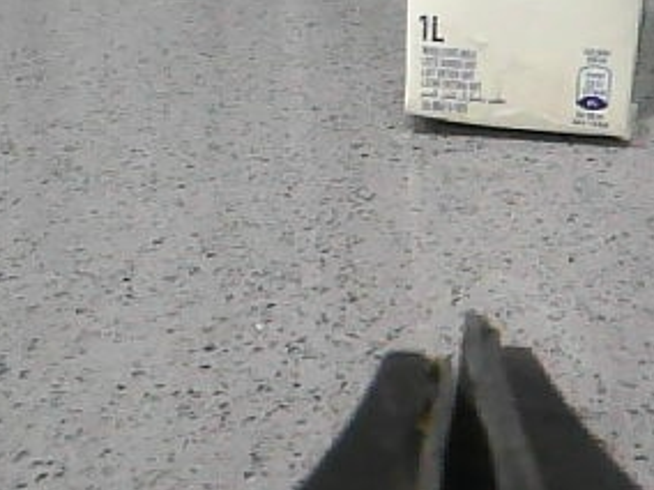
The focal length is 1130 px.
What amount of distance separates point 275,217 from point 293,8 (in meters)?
0.197

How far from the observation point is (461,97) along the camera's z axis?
0.354 meters

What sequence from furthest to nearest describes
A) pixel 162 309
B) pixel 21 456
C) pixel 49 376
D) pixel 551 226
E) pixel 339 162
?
pixel 339 162 > pixel 551 226 > pixel 162 309 > pixel 49 376 > pixel 21 456

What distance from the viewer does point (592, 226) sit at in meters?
0.307

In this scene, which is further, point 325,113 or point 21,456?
point 325,113

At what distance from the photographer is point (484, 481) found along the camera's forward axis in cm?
9.9

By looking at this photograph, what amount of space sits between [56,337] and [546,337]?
0.376 ft

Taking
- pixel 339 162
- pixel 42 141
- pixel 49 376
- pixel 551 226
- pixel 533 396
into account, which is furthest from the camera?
pixel 42 141

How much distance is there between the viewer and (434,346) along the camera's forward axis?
263mm

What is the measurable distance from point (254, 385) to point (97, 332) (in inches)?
1.79

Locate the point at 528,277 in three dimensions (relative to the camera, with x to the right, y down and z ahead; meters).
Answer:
(0.051, 0.008, 0.286)

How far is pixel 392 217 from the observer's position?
1.046 feet

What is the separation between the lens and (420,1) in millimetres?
342

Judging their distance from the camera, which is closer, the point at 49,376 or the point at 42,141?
the point at 49,376

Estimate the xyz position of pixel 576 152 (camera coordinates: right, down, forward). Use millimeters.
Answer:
(78, -29, 348)

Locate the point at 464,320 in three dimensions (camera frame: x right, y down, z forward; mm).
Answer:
(32, 18, 262)

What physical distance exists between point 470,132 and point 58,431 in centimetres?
17.5

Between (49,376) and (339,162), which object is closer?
(49,376)

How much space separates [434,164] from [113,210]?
9.6 centimetres

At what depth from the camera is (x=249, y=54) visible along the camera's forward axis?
17.44 inches

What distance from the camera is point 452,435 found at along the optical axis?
112 millimetres

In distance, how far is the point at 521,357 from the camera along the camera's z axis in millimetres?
116

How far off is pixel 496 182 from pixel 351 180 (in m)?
0.044
